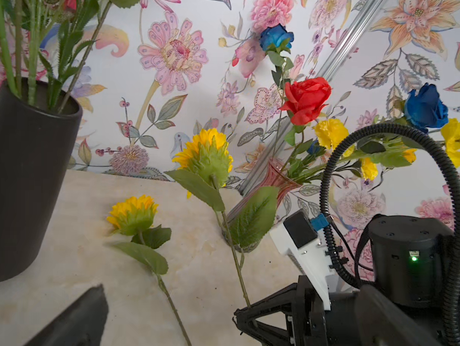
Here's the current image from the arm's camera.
Q1. If the yellow pompom flower at (130,217) gets towed away from the middle of the image, which side goes last, left or right?
A1. right

Q2. Would a small pan to the right move the yellow pompom flower at (130,217) closer to the edge of the picture?
A2. yes

